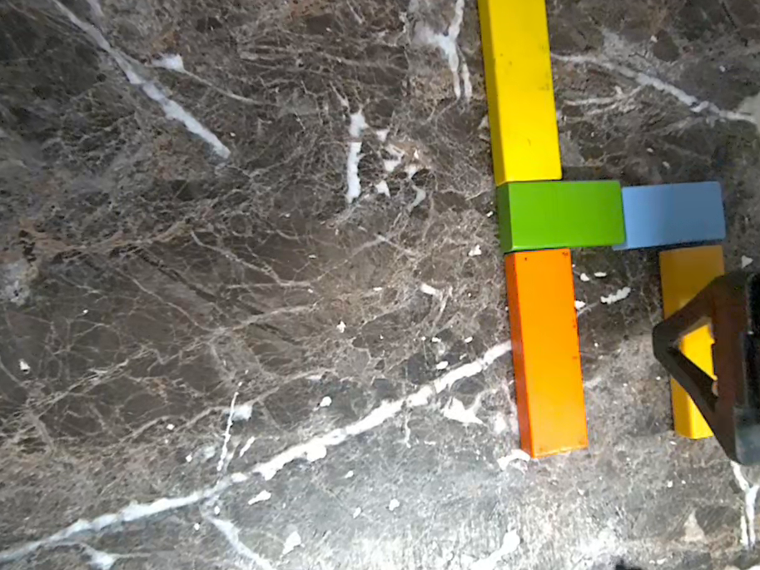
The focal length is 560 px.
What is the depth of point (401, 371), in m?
0.255
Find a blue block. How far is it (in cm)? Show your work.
Location: (673, 214)
Edges: (667, 184), (671, 245)
Apparent size = √((671 - 667)² + (245 - 184)²) = 61 px
Actual size ≈ 2.9 cm
Depth = focal length × actual size / apparent size = 560 × 2.9 / 61 = 26.6 cm
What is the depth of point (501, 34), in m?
0.262
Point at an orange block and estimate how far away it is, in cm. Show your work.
Location: (550, 394)
Edges: (513, 356), (579, 349)
Apparent size = √((579 - 513)² + (356 - 349)²) = 66 px
Actual size ≈ 3.2 cm
Depth = focal length × actual size / apparent size = 560 × 3.2 / 66 = 27.2 cm
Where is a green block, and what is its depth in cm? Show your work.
Location: (550, 214)
Edges: (558, 181), (563, 247)
Apparent size = √((563 - 558)² + (247 - 181)²) = 66 px
Actual size ≈ 3.0 cm
Depth = focal length × actual size / apparent size = 560 × 3.0 / 66 = 25.5 cm
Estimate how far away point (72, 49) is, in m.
0.223
